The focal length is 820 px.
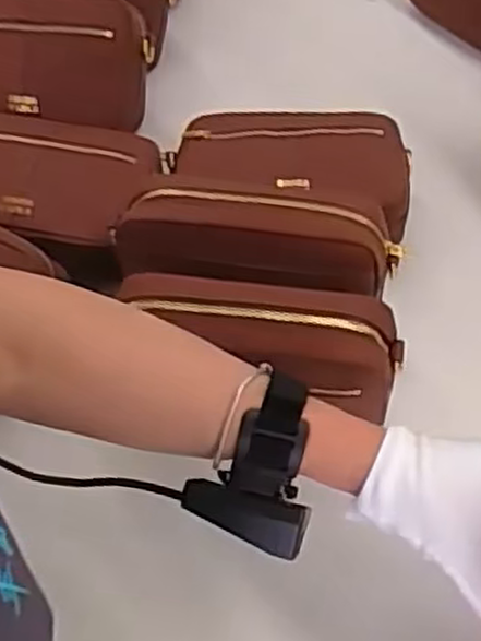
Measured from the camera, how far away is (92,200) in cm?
67.8

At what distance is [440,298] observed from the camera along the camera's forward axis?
69.9 centimetres

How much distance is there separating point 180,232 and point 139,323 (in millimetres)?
160

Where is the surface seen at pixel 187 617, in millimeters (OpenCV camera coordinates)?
(-34, 194, 549)

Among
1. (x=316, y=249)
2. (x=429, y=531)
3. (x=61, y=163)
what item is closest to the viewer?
(x=429, y=531)

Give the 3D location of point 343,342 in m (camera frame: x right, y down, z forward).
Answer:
(0.066, 0.014, 0.519)

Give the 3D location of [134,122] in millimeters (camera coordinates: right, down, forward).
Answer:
(-91, -173, 726)

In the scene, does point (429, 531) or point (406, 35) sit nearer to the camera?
point (429, 531)

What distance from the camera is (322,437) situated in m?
0.435

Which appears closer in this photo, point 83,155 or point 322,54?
point 83,155

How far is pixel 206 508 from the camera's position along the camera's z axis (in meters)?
0.461

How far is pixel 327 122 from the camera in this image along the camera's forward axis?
70.4cm

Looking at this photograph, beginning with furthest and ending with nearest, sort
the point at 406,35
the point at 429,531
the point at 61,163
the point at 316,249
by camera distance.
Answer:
the point at 406,35, the point at 61,163, the point at 316,249, the point at 429,531

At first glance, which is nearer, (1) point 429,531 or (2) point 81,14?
(1) point 429,531

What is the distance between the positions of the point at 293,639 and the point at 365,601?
0.174ft

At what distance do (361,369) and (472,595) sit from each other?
6.29 inches

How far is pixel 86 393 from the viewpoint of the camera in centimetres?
41.7

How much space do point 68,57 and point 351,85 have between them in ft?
0.925

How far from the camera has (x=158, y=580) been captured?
55.6 centimetres

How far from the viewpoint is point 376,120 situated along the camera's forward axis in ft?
2.292

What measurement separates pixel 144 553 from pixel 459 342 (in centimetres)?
30.6

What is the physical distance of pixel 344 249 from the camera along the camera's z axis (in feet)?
1.851

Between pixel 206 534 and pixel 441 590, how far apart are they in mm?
160
